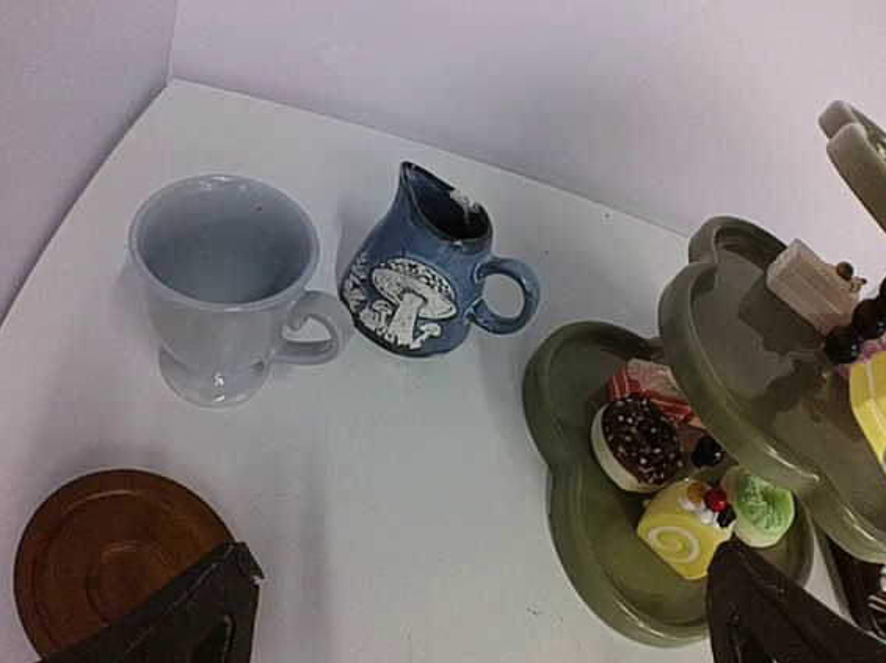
Which border of the frame, right or left, lies nearest the brown coaster near (x=115, y=533)?
left
Which side of the image has the brown coaster near (x=115, y=533) in it, right or left?
left
